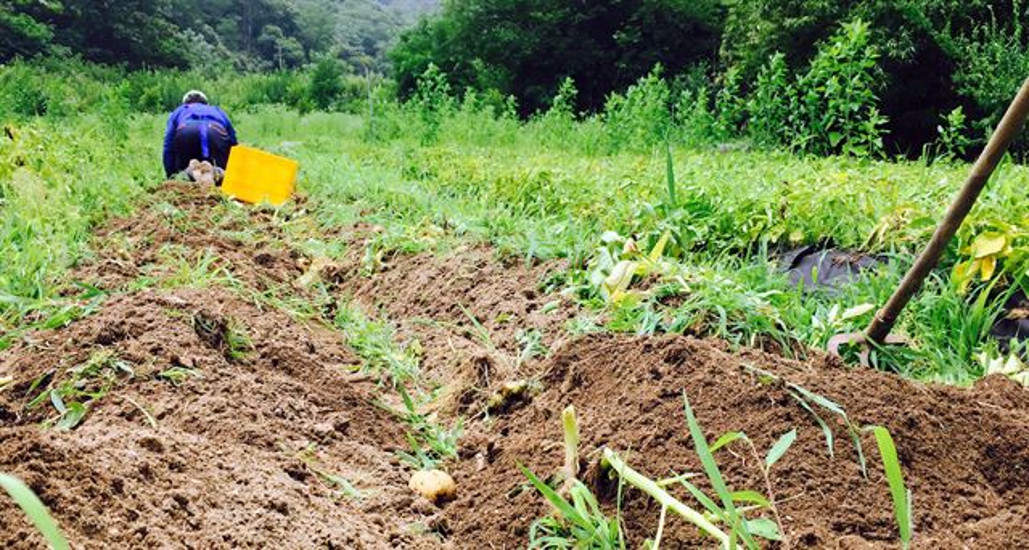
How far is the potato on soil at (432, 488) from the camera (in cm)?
201.0
